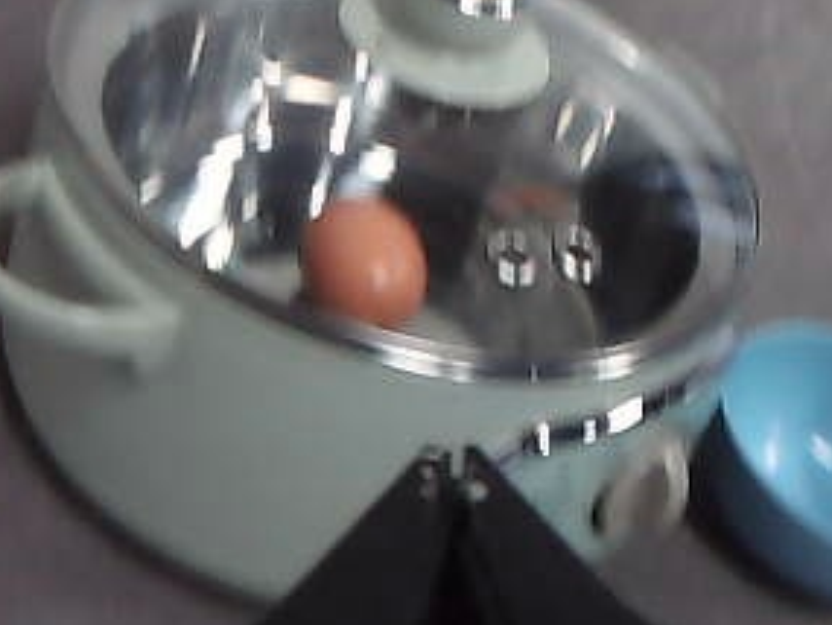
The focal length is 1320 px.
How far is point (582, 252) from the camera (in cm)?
52.7
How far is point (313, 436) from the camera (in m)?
0.362
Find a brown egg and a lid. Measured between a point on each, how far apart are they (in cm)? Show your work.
Brown egg: at (360, 249), depth ≈ 46.1 cm
Lid: at (270, 68), depth ≈ 50.5 cm
Offset across the image ≈ 7.8 cm
Depth offset = 50.5 − 46.1 = 4.4 cm
Straight-line distance = √(offset across the image² + depth offset²) = √(7.8² + 4.4²) = 9.0 cm
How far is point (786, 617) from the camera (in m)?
0.494
